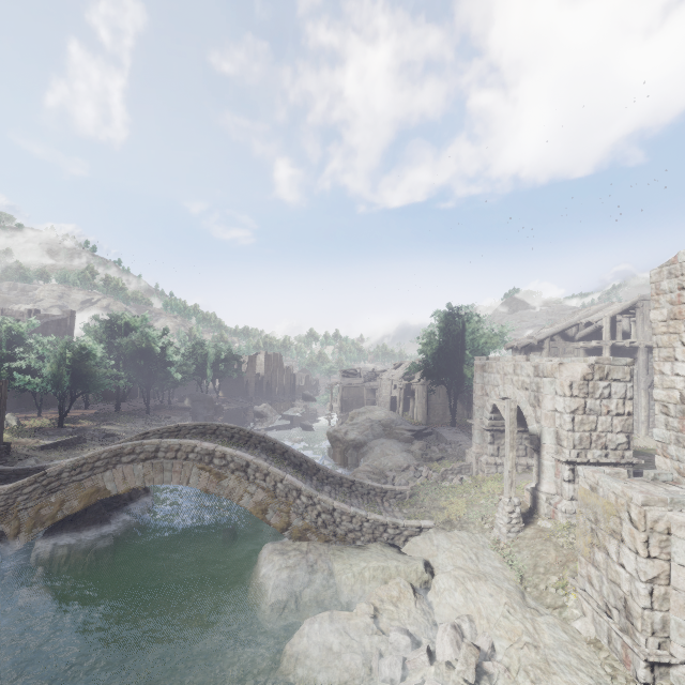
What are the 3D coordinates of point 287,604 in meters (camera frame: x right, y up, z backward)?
(-1.75, -8.29, -10.85)

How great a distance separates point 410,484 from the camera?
19.5 meters

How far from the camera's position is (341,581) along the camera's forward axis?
427 inches

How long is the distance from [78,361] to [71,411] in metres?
16.4

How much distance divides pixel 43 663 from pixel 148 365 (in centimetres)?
3746

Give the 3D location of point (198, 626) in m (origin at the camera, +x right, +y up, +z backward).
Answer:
(-4.38, -8.65, -10.43)

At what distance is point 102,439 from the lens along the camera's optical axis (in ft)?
95.0

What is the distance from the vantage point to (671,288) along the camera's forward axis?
8.94 metres

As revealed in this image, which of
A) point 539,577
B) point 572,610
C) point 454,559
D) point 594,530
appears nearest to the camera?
point 594,530

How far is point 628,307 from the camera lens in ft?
73.4

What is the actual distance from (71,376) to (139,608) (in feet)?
86.6

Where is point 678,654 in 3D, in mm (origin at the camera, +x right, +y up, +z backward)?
(6559, -6099, -6695)

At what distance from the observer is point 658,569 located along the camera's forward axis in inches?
272

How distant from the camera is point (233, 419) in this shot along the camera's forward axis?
5753cm

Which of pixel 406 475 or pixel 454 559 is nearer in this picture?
pixel 454 559

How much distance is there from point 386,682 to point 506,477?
24.5 feet

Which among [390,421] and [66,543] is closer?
[66,543]

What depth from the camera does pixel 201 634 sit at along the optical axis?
33.2 ft

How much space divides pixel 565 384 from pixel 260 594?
42.4 ft

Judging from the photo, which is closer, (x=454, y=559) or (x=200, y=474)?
(x=454, y=559)

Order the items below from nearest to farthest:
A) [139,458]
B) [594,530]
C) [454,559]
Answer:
[594,530], [454,559], [139,458]

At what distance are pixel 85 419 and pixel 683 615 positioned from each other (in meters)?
43.8

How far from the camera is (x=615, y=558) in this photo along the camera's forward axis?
7.63 metres
